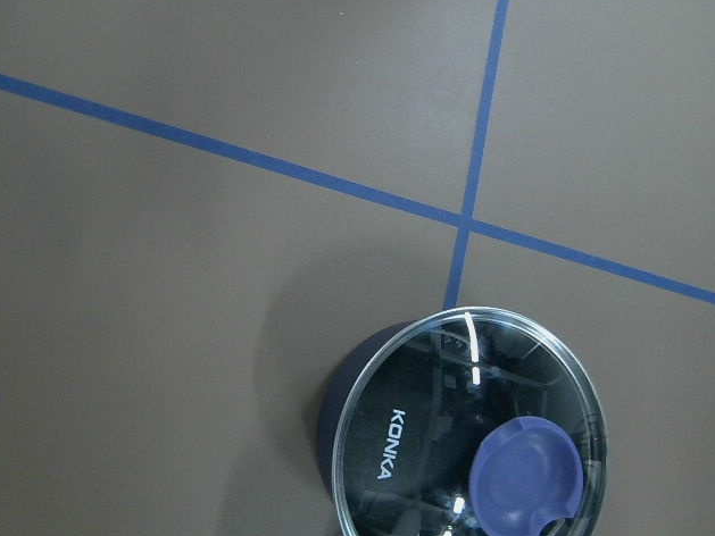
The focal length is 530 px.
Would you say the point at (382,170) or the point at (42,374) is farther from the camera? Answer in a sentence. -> Comparing the point at (42,374) and the point at (382,170), the more distant object is the point at (382,170).
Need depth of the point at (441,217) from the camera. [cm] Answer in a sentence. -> Measured from the camera, the point at (441,217) is 38.1 cm away.
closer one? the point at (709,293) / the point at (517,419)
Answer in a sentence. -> Between the point at (517,419) and the point at (709,293), the nearer to the camera turns out to be the point at (517,419).
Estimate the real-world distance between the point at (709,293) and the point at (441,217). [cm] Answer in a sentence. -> In the real scene, the point at (709,293) and the point at (441,217) are separated by 23.8 cm, point to point.
